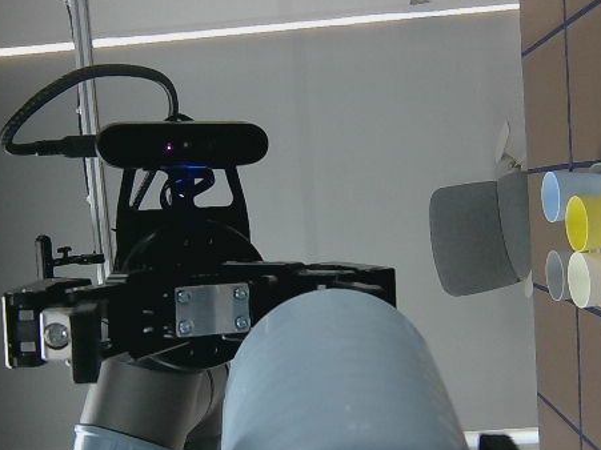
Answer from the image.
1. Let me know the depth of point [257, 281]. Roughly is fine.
Roughly 26 centimeters from the viewpoint.
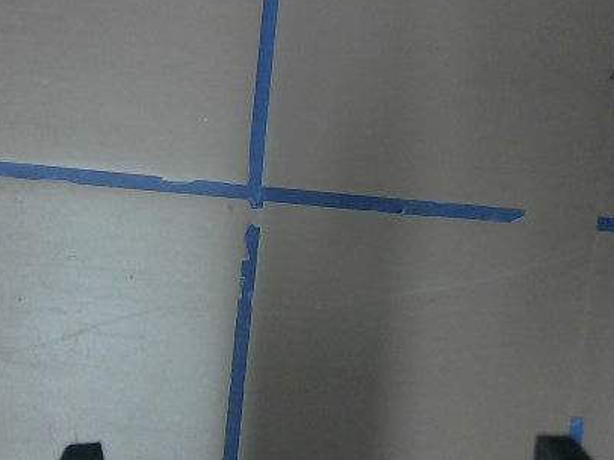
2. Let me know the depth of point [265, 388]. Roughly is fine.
Roughly 48 centimeters from the viewpoint.
